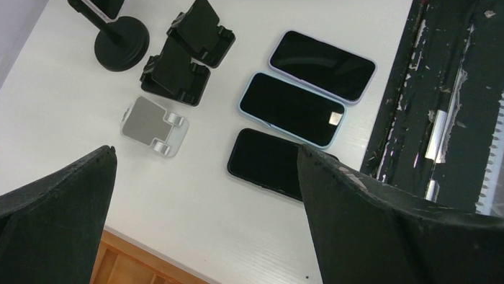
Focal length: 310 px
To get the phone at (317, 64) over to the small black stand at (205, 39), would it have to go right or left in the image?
left
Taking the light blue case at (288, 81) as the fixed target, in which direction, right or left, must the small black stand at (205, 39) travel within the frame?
right
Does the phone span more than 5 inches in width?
no
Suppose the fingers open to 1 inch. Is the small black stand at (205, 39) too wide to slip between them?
yes
